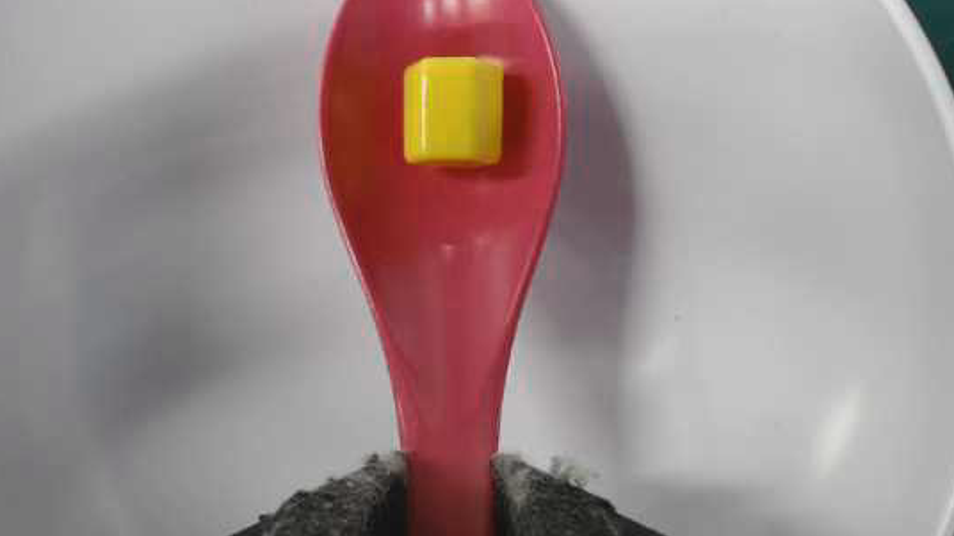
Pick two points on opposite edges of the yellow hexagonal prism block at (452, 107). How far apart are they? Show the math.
Real size ≈ 1.5 cm
Opposite edges: (452, 57), (452, 164)
Size in pixels = 164 − 57 = 107 px
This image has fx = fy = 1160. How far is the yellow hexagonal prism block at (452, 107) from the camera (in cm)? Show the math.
Depth = focal length × real size / size in pixels = 1160 × 1.5 / 107 = 16.3 cm
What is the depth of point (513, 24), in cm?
17.4
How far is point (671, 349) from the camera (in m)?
0.200
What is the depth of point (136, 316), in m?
0.201
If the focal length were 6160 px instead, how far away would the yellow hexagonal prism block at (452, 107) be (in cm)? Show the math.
Depth = focal length × real size / size in pixels = 6160 × 1.5 / 107 = 86.4 cm
